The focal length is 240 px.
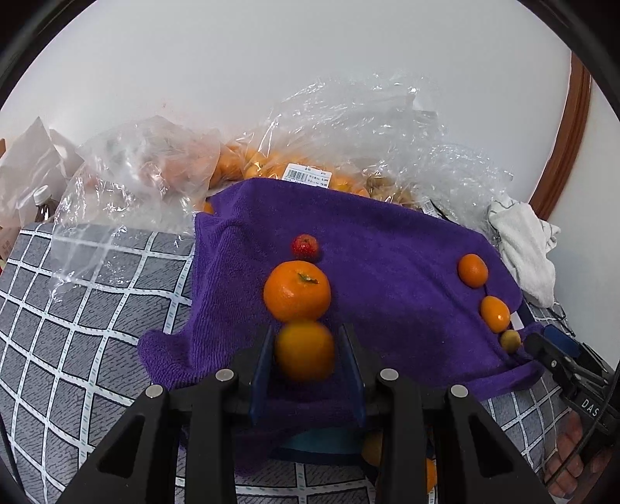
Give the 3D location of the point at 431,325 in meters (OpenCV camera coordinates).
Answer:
(0.108, 0.049, 0.181)

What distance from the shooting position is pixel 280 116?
0.271 meters

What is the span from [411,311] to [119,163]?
1.049 feet

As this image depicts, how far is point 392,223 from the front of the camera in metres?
0.254

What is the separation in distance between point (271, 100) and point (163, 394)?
1.197 feet

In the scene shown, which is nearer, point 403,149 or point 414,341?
point 414,341

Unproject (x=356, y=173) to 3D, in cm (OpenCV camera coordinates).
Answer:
(7.0, -13.3, 30.8)

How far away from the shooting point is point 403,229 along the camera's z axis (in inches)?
10.15

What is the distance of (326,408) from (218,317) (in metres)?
0.069

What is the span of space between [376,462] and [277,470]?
0.053 m

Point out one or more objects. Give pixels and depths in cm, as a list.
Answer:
- mandarin (297, 290): 13.6 cm
- small red fruit (305, 246): 19.0 cm
- smooth orange (304, 351): 10.9 cm
- purple towel (387, 252): 23.9 cm

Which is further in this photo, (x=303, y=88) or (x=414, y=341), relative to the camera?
(x=303, y=88)

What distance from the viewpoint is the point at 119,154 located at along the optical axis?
0.568 ft

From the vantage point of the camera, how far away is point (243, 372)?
0.255 ft

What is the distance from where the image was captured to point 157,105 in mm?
258

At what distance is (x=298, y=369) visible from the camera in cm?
10.8

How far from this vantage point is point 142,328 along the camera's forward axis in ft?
0.409
